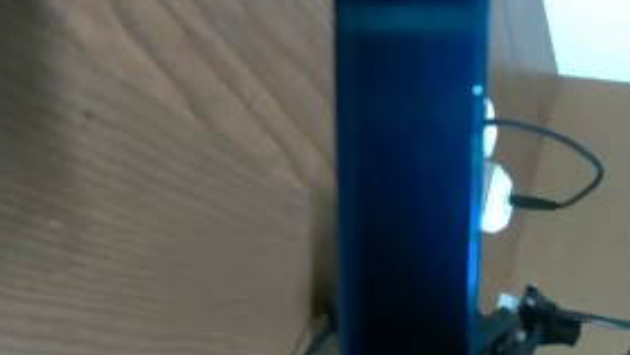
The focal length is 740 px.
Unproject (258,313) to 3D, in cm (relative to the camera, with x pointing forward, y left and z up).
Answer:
(36.6, 2.7, -6.7)

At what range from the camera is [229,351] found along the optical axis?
34.8 cm

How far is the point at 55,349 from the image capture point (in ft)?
0.817

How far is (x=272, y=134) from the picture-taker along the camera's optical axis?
348 mm

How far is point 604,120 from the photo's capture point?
985 millimetres

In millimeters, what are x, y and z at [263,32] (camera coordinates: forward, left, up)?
(328, 21, 62)

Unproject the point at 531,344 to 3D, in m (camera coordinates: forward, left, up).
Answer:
(0.417, -0.129, -0.099)

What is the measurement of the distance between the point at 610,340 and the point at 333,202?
2.089ft

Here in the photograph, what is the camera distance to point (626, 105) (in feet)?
3.213

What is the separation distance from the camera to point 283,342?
0.398 metres

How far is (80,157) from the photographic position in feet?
0.807

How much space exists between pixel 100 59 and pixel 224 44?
6.8cm

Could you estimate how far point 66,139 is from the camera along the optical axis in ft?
0.784

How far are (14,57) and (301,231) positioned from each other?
0.202 m

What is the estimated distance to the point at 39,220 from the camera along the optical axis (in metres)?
0.235

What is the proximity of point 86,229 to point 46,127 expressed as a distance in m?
0.039

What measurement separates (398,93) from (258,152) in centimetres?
29.1

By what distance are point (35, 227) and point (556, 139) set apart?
86.8 cm
